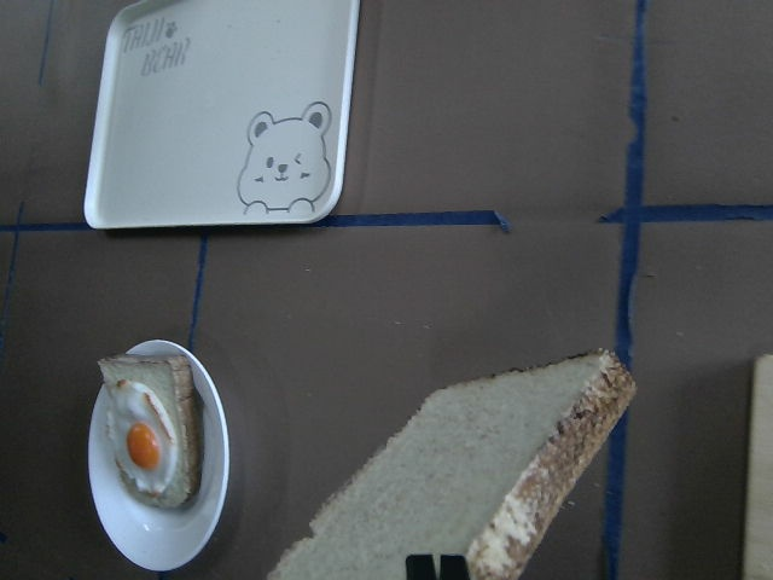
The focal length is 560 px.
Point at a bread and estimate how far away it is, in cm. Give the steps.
Pixel: (140, 383)
Opposite edges: (145, 357), (163, 507)
Span in the image = √((163 - 145)² + (507 - 357)²) = 151 px
Physical span ≈ 13.6 cm
Depth = focal length × physical span / span in the image = 560 × 13.6 / 151 = 50.4 cm
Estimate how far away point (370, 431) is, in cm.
42.3
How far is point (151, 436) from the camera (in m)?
0.493
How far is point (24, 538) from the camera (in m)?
0.667
